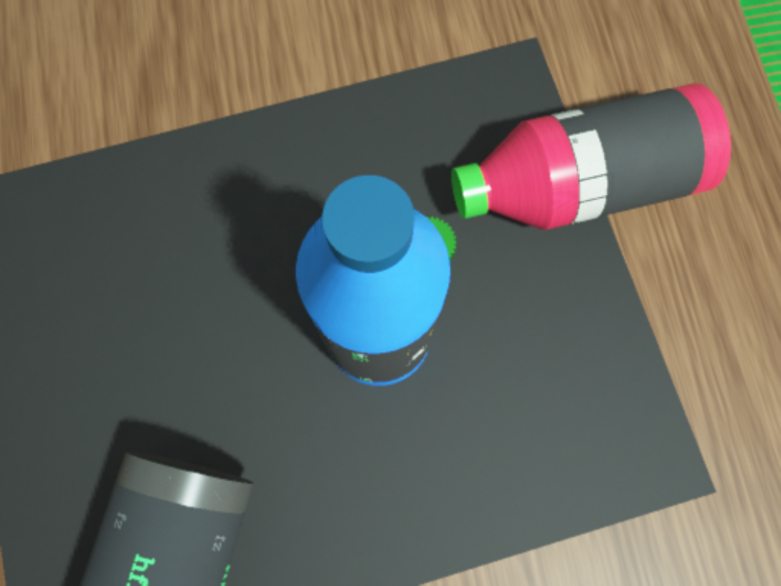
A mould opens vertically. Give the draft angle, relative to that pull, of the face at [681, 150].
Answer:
61°.
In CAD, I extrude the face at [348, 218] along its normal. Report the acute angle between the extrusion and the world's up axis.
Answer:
0°.
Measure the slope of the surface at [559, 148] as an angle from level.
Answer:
0°.
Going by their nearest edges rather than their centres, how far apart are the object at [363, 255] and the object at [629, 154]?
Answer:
5cm.
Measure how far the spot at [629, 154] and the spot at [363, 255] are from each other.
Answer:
21cm.
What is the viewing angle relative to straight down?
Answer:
15°.
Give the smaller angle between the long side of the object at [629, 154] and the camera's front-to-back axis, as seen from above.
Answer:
76°.
